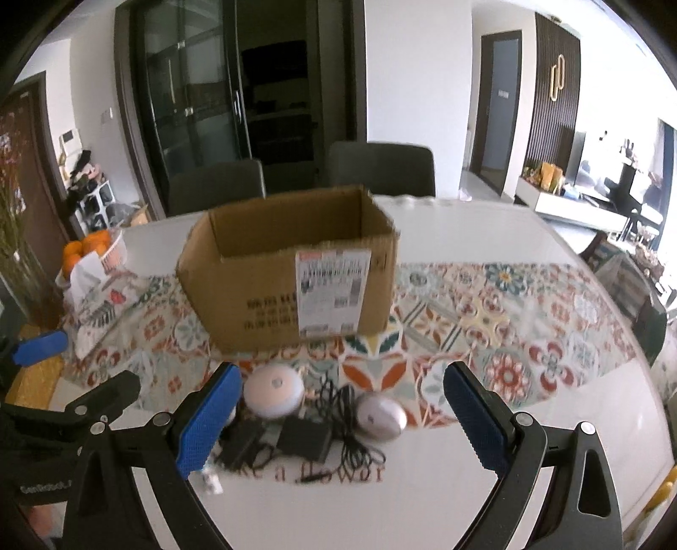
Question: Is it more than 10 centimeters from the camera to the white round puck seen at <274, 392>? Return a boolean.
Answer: true

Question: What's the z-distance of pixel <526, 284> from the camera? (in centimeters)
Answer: Somewhere near 42.1 centimeters.

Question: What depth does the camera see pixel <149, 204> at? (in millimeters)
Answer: 1463 millimeters, roughly.

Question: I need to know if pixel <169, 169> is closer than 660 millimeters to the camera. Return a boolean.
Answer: false

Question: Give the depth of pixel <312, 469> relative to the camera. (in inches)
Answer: The camera is 9.1 inches from pixel <312, 469>.

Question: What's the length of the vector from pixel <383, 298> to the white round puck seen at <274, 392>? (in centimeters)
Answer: 16.5 centimeters

